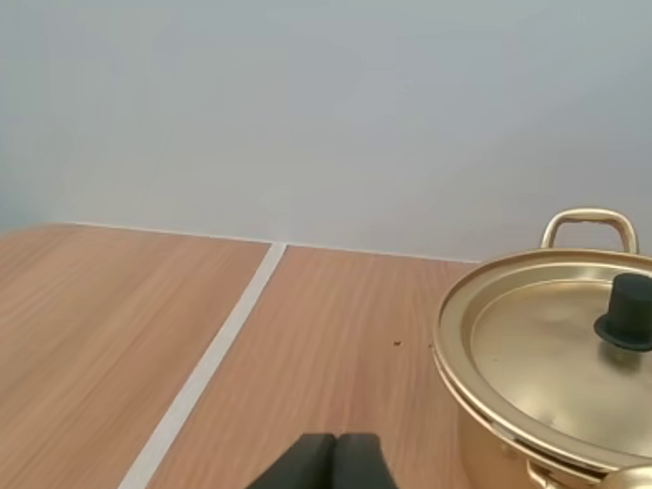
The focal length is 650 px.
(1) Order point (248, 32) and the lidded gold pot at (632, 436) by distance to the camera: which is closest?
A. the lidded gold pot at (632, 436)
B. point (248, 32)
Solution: A
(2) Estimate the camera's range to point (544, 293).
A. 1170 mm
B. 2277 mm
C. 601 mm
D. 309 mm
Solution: D
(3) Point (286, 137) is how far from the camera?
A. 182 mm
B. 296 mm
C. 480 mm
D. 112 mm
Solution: C
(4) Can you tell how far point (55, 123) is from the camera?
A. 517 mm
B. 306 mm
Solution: A
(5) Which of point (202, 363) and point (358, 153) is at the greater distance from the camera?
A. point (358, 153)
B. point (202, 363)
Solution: A
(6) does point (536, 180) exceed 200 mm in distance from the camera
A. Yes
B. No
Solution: A
